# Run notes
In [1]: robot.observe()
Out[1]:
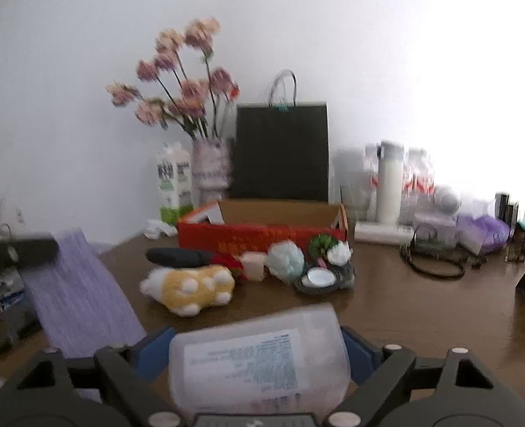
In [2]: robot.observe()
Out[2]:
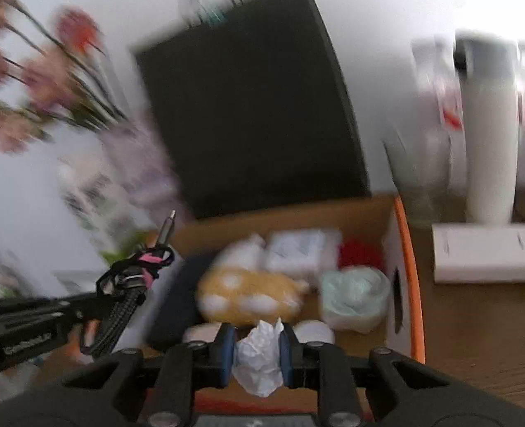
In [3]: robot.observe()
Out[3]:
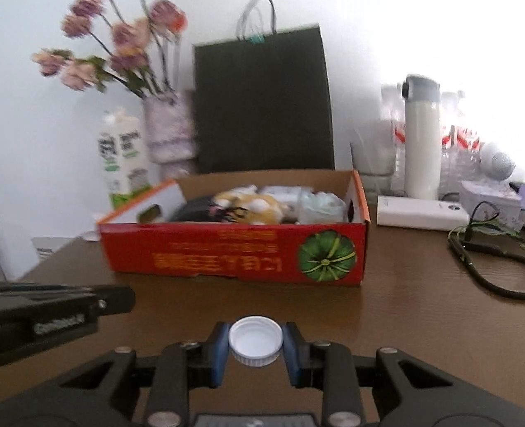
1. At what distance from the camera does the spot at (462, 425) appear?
4.2 centimetres
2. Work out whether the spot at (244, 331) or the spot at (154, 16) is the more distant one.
The spot at (154, 16)
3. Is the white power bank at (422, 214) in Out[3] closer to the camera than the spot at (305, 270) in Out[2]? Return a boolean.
False
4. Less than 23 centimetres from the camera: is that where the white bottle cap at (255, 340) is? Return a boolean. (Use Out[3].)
True
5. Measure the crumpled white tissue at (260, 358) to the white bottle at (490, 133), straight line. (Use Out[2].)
29.8 centimetres
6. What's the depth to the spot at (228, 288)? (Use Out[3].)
32.0 centimetres
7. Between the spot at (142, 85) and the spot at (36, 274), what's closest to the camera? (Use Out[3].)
The spot at (36, 274)
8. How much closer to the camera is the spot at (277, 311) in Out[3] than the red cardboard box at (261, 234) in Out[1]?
27.9 centimetres
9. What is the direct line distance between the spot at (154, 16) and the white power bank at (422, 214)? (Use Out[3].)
55.2 centimetres
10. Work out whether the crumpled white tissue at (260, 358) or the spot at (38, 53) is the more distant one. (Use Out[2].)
The spot at (38, 53)
